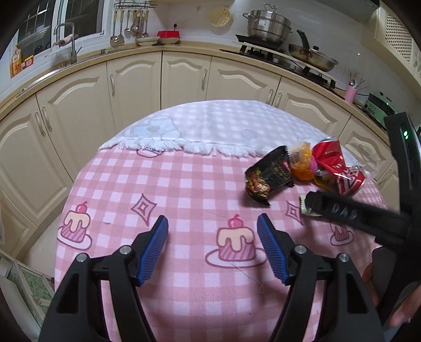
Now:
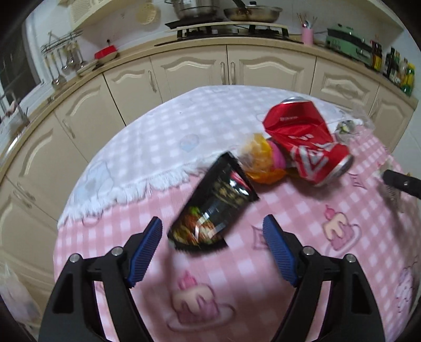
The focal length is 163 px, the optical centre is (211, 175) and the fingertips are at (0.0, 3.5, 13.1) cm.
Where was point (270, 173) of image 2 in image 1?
[307, 170]
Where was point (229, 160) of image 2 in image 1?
[283, 152]
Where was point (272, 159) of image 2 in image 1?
[310, 163]
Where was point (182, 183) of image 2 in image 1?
[242, 157]
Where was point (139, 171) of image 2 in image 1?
[207, 136]
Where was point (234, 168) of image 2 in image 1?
[285, 159]
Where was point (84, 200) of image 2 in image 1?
[144, 137]
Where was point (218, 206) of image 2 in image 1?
[272, 176]
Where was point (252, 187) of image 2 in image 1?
[292, 177]
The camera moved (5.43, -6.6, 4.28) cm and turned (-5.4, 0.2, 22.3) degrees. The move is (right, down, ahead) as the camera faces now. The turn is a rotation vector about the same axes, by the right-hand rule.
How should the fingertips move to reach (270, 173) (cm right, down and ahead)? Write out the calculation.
Same point in image 1: (307, 170)
Lens distortion: too large to triangulate
Estimated depth ~ 13.9 cm
Right of the camera ~ 5.2 cm
Down from the camera ~ -0.2 cm
Offset = (right, down, depth) - fingertips = (5.2, -0.2, 13.9) - (0.0, 3.5, 13.1) = (5.2, -3.7, 0.8) cm
Would closing now pinch that exact spot? no
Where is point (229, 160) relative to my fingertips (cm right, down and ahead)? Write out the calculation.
Same point in image 1: (283, 152)
Lens distortion: too large to triangulate
Estimated depth ~ 14.1 cm
Right of the camera = (x - centre x) * depth / focal length = (229 - 211) * 14.1 / 163 = 1.6 cm
Down from the camera = (y - centre y) * depth / focal length = (160 - 175) * 14.1 / 163 = -1.3 cm
Offset = (right, down, depth) - fingertips = (1.6, -1.3, 14.1) - (0.0, 3.5, 13.1) = (1.6, -4.8, 1.0) cm
Would closing now pinch that exact spot? no
